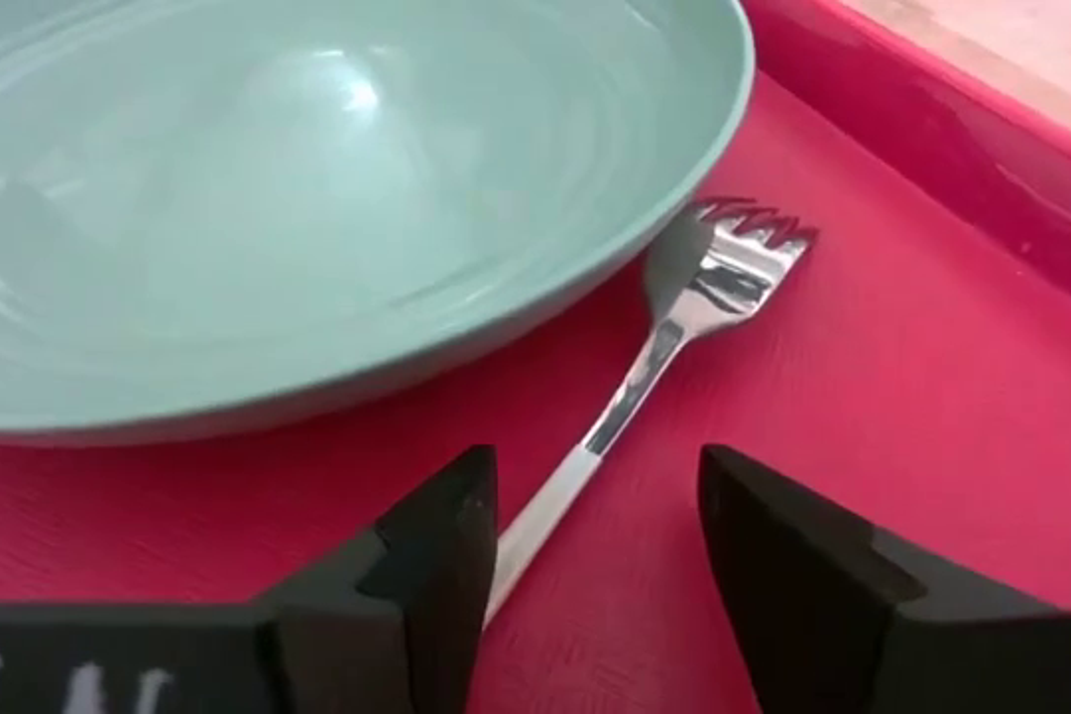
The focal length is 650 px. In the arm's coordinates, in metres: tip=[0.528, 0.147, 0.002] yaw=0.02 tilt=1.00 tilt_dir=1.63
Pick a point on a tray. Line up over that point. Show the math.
Tray: at (927, 377)
Going straight down, the gripper lands at: (594, 477)
Gap right in the picture ≈ 0.064 m
Gap up in the picture ≈ 0.021 m
Picture right, in the arm's axes = (cos(yaw), sin(yaw)) = (cos(0.02), sin(0.02)) = (1.000, 0.020)
Picture up, in the arm's axes = (-sin(yaw), cos(yaw)) = (-0.020, 1.000)
Move = gap right · picture right + gap up · picture up = 0.064 · (1.000, 0.020) + 0.021 · (-0.020, 1.000) = (0.064, 0.022) m
New position = tip + move = (0.528, 0.147) + (0.064, 0.022) = (0.592, 0.169) m
Distance to move = √(0.064² + 0.022²) = 0.068 m
Lined up already (within 0.02 m)? 0.068 ≥ 0.02, so no
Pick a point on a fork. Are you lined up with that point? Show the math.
Fork: at (659, 357)
Going straight down, the gripper lands at: (594, 477)
Gap right in the picture ≈ 0.013 m
Gap up in the picture ≈ 0.021 m
Picture right, in the arm's axes = (cos(yaw), sin(yaw)) = (cos(0.02), sin(0.02)) = (1.000, 0.020)
Picture up, in the arm's axes = (-sin(yaw), cos(yaw)) = (-0.020, 1.000)
Move = gap right · picture right + gap up · picture up = 0.013 · (1.000, 0.020) + 0.021 · (-0.020, 1.000) = (0.013, 0.021) m
New position = tip + move = (0.528, 0.147) + (0.013, 0.021) = (0.541, 0.168) m
Distance to move = √(0.013² + 0.021²) = 0.025 m
Lined up (within 0.02 m)? 0.025 ≥ 0.02, so no
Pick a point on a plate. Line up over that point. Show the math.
Plate: at (272, 179)
Going straight down, the gripper lands at: (594, 477)
Gap right in the picture ≈ -0.078 m
Gap up in the picture ≈ 0.085 m
Picture right, in the arm's axes = (cos(yaw), sin(yaw)) = (cos(0.02), sin(0.02)) = (1.000, 0.020)
Picture up, in the arm's axes = (-sin(yaw), cos(yaw)) = (-0.020, 1.000)
Move = gap right · picture right + gap up · picture up = -0.078 · (1.000, 0.020) + 0.085 · (-0.020, 1.000) = (-0.080, 0.083) m
New position = tip + move = (0.528, 0.147) + (-0.080, 0.083) = (0.448, 0.230) m
Distance to move = √((-0.080)² + 0.083²) = 0.115 m
Lined up already (within 0.02 m)? 0.115 ≥ 0.02, so no
